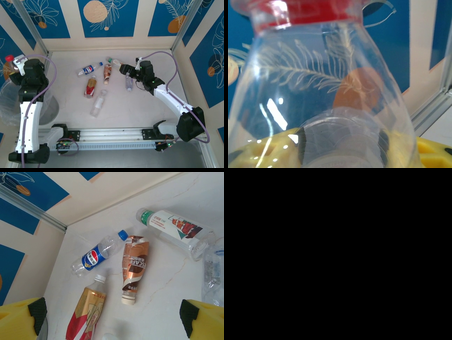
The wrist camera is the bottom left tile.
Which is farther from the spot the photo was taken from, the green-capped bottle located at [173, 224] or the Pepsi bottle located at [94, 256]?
The Pepsi bottle.
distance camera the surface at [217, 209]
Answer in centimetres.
Approximately 29.1 centimetres.
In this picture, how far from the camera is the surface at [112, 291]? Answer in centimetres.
Approximately 39.1 centimetres.
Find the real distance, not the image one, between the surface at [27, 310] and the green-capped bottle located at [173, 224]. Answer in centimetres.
Approximately 27.6 centimetres.
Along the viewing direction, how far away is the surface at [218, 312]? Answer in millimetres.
Approximately 72 millimetres.
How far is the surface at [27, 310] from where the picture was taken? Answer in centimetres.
Approximately 7.5 centimetres.
